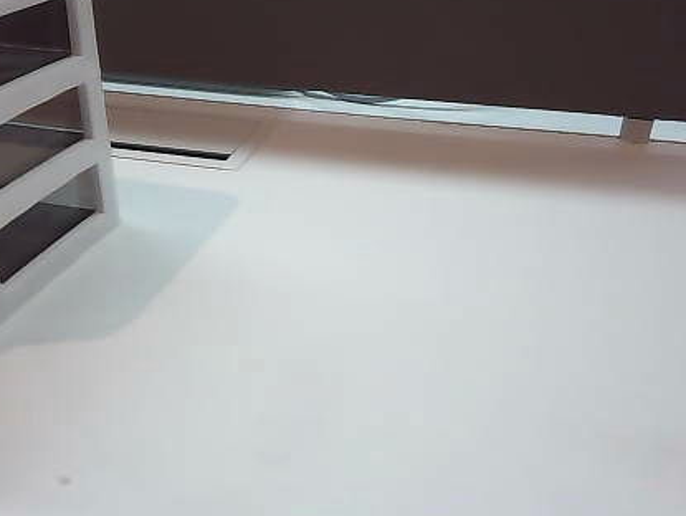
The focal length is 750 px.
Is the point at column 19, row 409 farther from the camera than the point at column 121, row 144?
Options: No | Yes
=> No
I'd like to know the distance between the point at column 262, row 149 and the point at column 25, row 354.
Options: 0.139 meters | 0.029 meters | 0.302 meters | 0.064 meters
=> 0.302 meters
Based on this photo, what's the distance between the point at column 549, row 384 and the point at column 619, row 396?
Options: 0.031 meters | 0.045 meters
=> 0.031 meters
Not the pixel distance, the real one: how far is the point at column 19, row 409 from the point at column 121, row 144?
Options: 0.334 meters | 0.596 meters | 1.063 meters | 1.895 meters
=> 0.334 meters
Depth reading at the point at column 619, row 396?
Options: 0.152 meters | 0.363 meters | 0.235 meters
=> 0.363 meters
